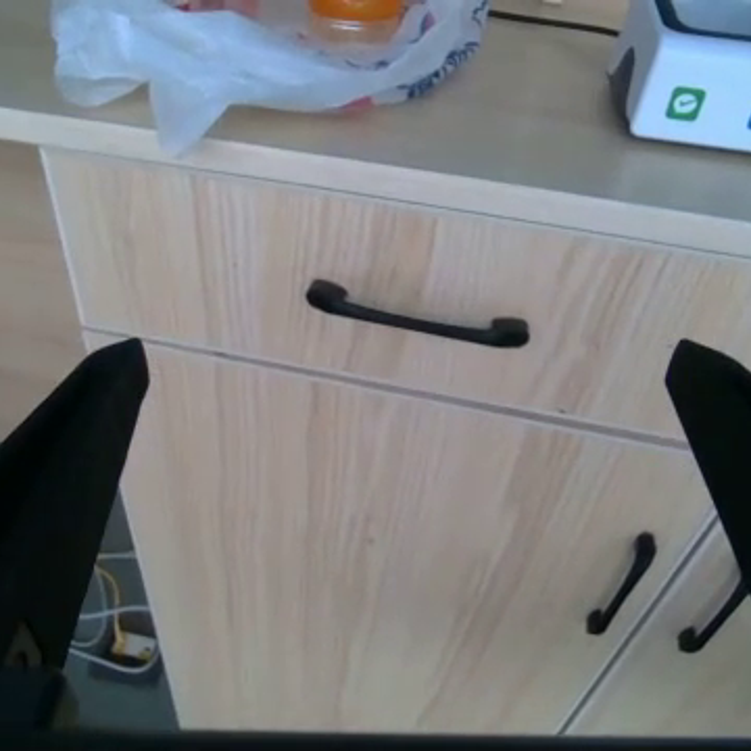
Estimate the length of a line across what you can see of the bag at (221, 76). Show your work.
Actual size: about 23.1 cm
Edges: (57, 76), (447, 76)
Size in pixels = 447 - 57 = 390 px
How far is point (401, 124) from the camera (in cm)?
40.5
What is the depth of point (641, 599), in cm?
56.1
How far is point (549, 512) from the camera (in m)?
0.515
